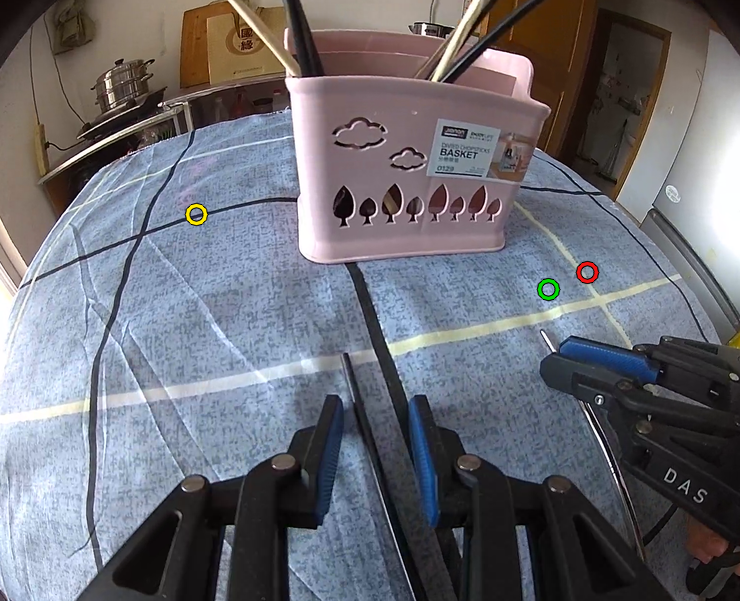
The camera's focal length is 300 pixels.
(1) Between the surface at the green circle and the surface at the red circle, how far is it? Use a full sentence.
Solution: The straight-line distance between the surface at the red circle and the surface at the green circle is 0.059 m.
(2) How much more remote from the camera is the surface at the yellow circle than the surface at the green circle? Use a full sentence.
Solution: The difference in camera distance, the surface at the yellow circle minus the surface at the green circle, is 0.039 m.
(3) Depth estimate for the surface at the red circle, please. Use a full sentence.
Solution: The estimated depth of the surface at the red circle from the camera is 0.197 m.
